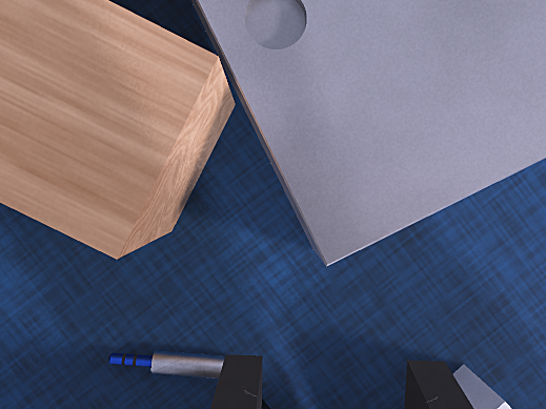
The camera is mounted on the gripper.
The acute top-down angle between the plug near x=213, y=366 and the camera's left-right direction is 5°.
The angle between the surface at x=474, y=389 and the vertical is 0°.
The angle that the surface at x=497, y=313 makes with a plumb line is 90°.
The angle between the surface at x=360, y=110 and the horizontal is 0°.
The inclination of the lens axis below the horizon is 88°.
